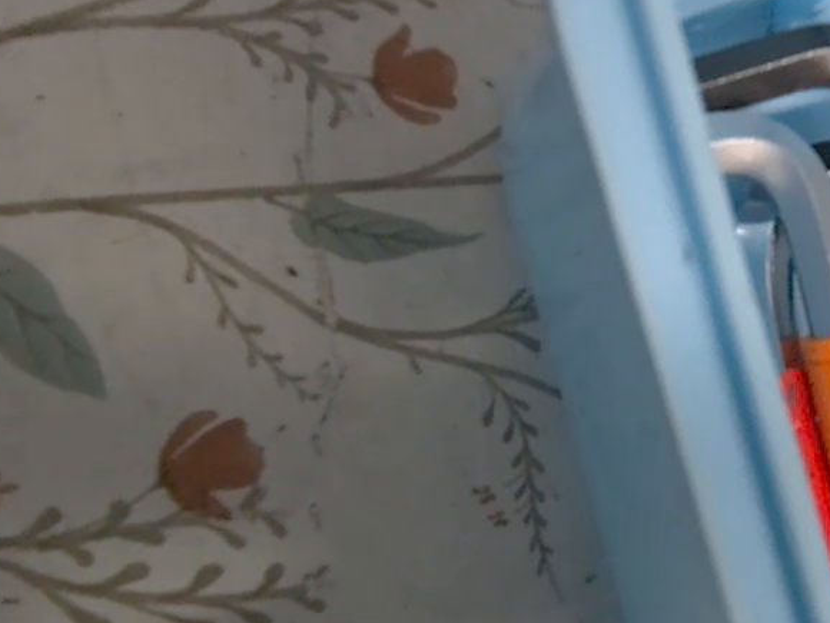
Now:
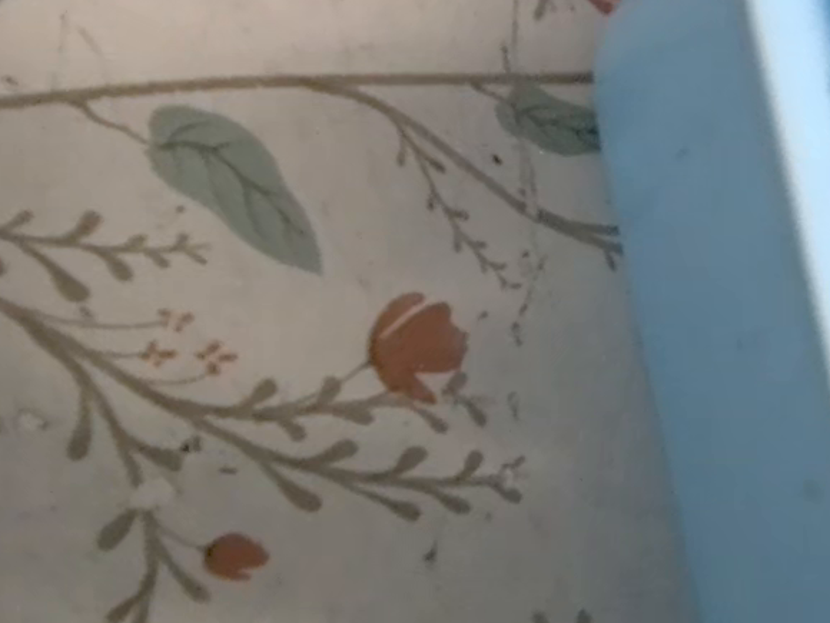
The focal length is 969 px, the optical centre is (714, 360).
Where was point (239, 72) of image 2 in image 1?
[13, 198]
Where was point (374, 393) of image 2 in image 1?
[165, 513]
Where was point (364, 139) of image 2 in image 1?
[148, 259]
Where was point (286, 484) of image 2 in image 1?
[74, 611]
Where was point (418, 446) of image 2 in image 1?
[214, 563]
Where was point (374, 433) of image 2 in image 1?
[166, 553]
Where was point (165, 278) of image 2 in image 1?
out of view
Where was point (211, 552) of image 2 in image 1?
out of view
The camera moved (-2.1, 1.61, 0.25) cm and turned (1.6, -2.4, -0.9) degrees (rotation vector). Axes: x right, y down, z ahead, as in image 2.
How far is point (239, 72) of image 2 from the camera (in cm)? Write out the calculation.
Match in image 1: (13, 198)
Lens distortion: small, but non-square pixels can throw off triangulation
Depth by eye: about 11.4 cm
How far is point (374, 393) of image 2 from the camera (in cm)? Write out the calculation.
Match in image 1: (165, 513)
Lens distortion: small, but non-square pixels can throw off triangulation
Depth by eye: about 11.8 cm
